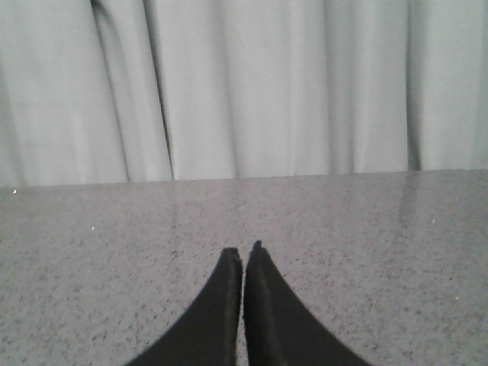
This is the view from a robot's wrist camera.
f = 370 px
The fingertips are 5 inches off the table.
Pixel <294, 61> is 7 inches above the table.
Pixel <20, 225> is 0 inches above the table.
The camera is 8 inches above the table.
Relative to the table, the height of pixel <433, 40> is 8 inches.
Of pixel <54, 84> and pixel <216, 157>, pixel <54, 84> is higher.
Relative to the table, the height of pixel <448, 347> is 0 inches.
